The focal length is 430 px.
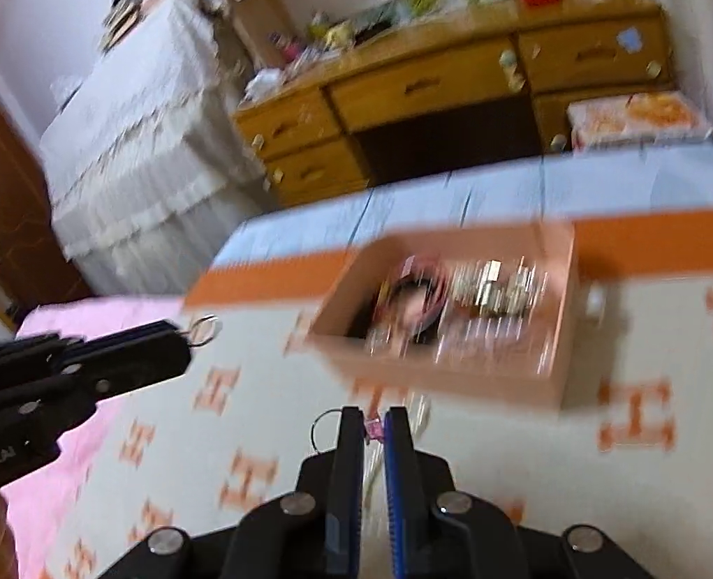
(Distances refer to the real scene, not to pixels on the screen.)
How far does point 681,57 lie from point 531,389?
882 millimetres

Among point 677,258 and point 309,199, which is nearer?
point 677,258

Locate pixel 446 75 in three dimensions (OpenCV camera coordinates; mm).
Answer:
(203, -497, 886)

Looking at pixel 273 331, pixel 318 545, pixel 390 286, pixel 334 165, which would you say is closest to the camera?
pixel 318 545

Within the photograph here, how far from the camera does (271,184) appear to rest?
1.340m

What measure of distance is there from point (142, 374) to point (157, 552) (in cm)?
8.9

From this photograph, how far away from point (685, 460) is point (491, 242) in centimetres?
21.1

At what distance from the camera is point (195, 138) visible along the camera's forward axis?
48.31 inches

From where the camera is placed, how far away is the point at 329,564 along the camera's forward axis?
0.064m

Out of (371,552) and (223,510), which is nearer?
(371,552)

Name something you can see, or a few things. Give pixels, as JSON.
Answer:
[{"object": "pink stone", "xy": [370, 428]}]

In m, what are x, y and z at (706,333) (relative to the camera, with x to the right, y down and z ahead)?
(0.221, 0.026, 0.203)

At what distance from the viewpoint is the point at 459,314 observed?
0.292m

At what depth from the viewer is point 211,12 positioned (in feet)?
3.734

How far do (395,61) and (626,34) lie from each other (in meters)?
0.536

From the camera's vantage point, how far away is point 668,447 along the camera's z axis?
0.173m

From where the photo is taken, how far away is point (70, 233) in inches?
75.37

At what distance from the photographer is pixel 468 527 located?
6.9cm
